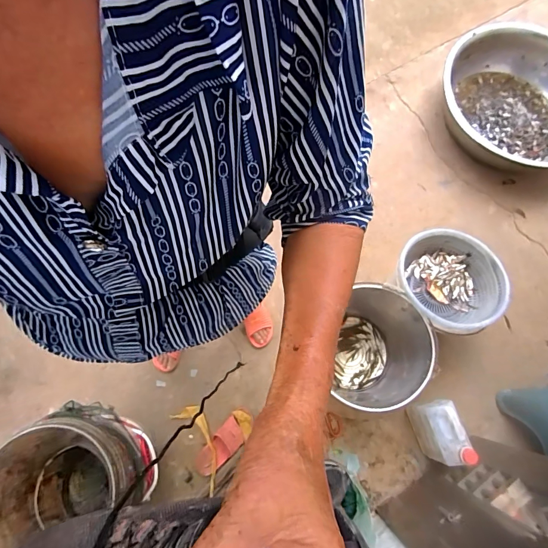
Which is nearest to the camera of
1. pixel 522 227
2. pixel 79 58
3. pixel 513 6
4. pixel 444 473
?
pixel 79 58

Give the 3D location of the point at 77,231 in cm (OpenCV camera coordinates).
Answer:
(-11.5, -2.5, 20.9)

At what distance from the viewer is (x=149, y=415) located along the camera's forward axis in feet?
3.622

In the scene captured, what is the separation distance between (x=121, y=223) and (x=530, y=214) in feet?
5.039

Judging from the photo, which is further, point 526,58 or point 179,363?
point 526,58

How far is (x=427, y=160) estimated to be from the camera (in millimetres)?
1413

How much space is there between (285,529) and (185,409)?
1.039 meters

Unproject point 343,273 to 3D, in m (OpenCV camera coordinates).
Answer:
(0.054, 0.000, 0.278)

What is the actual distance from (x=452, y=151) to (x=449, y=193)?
0.198m

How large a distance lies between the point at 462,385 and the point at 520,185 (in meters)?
0.771

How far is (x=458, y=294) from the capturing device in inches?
42.14

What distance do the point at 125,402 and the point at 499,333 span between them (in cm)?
128.0

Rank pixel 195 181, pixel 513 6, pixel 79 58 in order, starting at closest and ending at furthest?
1. pixel 79 58
2. pixel 195 181
3. pixel 513 6

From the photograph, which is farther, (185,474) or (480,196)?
(480,196)

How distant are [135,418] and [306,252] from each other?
1038 millimetres

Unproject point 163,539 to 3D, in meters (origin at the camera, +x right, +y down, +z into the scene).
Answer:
(-0.060, 0.145, 0.195)

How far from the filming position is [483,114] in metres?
1.385

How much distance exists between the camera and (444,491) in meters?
0.986

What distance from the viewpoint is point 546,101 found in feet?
4.590

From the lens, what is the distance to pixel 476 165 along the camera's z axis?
1382 mm

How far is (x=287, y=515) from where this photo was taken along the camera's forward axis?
0.508ft

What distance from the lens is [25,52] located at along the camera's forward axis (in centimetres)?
13.4

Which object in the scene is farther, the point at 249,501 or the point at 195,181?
the point at 195,181
